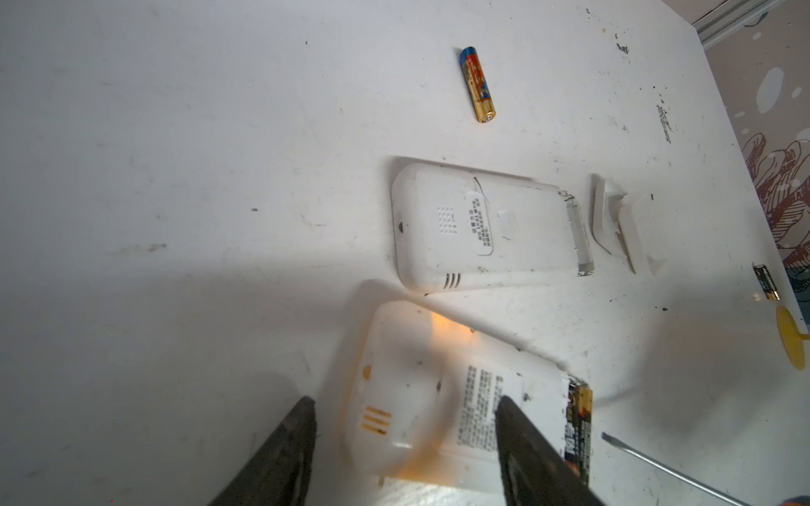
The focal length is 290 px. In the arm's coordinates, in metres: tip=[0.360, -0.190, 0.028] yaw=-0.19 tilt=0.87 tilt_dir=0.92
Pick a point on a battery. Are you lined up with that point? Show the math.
Battery: pixel (468, 58)
Spot straight below the gripper: (398, 409)
Gap right in the image ≈ 0.050 m
Gap up in the image ≈ 0.169 m
Image right, in the arm's axes = (cos(yaw), sin(yaw)) = (cos(-0.19), sin(-0.19)) = (0.982, -0.189)
Image up, in the arm's axes = (-sin(yaw), cos(yaw)) = (0.189, 0.982)
Move = gap right × image right + gap up × image up = 0.050 × (0.982, -0.189) + 0.169 × (0.189, 0.982) = (0.081, 0.157) m
Goal = tip + move = (0.360, -0.190) + (0.081, 0.157) = (0.441, -0.033) m
Length of the move = √(0.081² + 0.157²) = 0.177 m
Lined up (within 0.02 m)? 0.177 ≥ 0.02, so no
